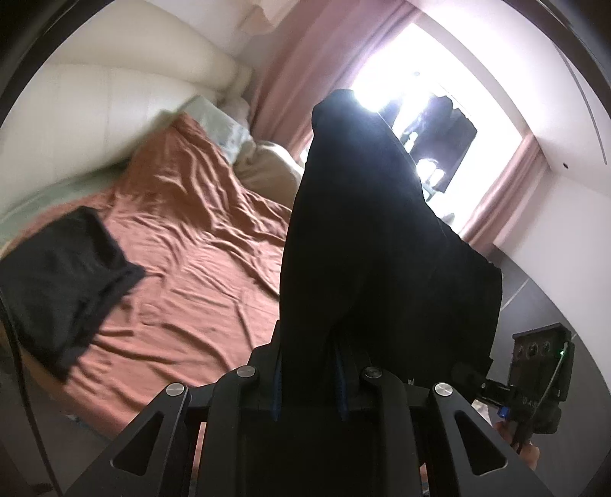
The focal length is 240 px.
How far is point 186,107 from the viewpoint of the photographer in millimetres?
818

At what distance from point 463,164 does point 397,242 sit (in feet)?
8.552

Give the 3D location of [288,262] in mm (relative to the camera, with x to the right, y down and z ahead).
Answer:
(-8, -1, 105)

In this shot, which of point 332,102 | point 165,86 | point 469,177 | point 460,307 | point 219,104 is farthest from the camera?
point 469,177

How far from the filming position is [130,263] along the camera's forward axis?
39.4 cm

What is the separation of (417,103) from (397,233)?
2.370m

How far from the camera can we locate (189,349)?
1.267 feet

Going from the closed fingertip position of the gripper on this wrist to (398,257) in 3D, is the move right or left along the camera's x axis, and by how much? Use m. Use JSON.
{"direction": "right", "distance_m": 0.049}

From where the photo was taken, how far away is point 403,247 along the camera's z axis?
119mm

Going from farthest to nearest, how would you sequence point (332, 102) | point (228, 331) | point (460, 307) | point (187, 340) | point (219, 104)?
point (219, 104) → point (228, 331) → point (187, 340) → point (460, 307) → point (332, 102)

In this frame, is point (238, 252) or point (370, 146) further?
point (238, 252)

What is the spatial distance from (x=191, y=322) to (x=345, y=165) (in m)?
0.451

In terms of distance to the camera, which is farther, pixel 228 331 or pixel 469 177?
pixel 469 177

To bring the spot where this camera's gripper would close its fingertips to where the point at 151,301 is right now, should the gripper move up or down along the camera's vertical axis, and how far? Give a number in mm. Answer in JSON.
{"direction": "down", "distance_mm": 43}

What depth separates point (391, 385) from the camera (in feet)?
0.227

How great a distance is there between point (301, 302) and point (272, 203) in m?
0.969

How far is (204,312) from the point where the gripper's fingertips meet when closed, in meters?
0.420

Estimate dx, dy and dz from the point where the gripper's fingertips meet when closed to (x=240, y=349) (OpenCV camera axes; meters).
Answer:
(-0.143, 0.147, 0.332)

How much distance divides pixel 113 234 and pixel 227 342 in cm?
42.2

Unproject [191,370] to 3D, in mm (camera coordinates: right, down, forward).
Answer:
(-208, 192, 355)

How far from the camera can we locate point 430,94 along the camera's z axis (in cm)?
155.4

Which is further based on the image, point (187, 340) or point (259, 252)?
point (259, 252)

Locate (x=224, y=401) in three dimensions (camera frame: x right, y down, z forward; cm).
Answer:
(-2.6, 4.4, 6.2)

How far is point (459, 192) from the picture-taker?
2027 millimetres

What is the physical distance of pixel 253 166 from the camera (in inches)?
42.52

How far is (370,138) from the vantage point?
0.110 m
